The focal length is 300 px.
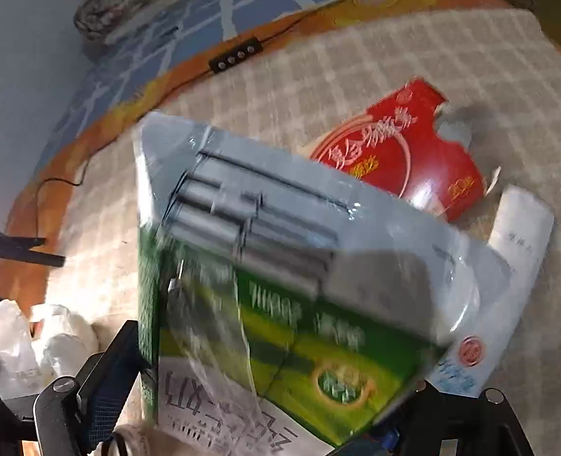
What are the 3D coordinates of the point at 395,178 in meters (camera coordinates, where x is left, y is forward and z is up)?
(-0.060, 0.146, 0.026)

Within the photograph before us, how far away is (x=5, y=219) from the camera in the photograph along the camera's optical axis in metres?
0.567

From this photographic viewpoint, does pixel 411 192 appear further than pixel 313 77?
No

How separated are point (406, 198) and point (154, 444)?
223mm

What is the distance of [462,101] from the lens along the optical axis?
180 millimetres

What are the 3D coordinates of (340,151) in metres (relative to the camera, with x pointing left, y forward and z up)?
(-0.033, 0.157, 0.041)

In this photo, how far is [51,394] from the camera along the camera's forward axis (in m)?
0.055

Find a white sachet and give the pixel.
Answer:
(508, 271)

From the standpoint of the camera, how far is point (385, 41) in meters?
0.232

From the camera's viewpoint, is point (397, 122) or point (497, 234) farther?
point (397, 122)

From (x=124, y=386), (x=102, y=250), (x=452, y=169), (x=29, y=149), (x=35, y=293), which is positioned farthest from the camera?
(x=29, y=149)

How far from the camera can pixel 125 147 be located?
1.052ft

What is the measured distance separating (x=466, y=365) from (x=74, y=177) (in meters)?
0.493

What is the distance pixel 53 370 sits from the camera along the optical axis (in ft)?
0.475

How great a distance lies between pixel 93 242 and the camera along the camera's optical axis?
27.7cm

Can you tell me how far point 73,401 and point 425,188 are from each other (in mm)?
171

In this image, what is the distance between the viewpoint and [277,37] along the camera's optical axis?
1.020 feet

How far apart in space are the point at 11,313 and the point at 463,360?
0.845ft

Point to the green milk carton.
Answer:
[285,311]
